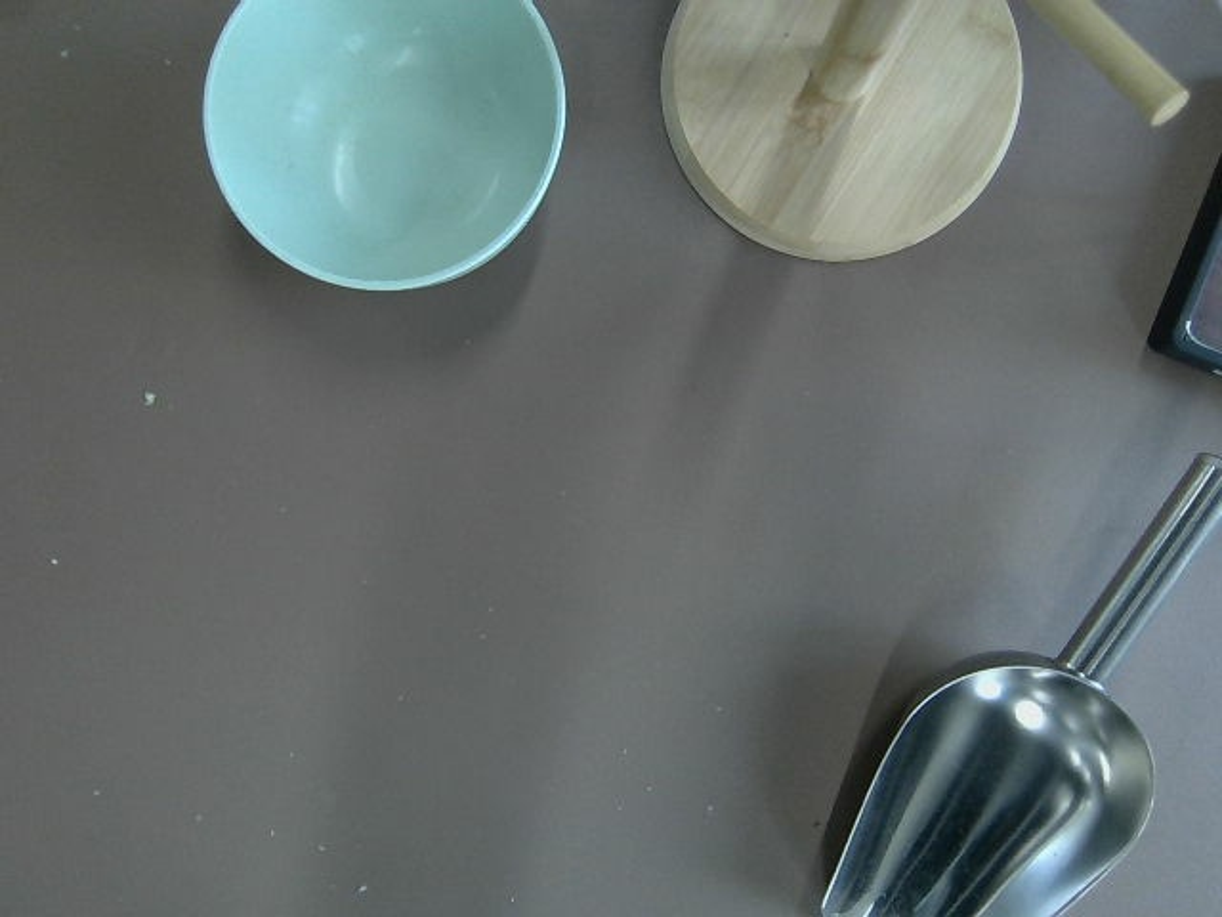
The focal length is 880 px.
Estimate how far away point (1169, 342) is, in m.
0.362
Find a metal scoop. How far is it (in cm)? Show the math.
Pixel: (1012, 791)
Edges: (996, 657), (1143, 825)
Size in pixels = sqrt((1143 - 996)**2 + (825 - 657)**2) = 223 px
True size ~ 8.6 cm
Distance from the camera = focal length * true size / size in pixels = 880 * 8.6 / 223 = 33.9 cm
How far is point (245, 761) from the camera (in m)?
0.381
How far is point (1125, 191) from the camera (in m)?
0.374
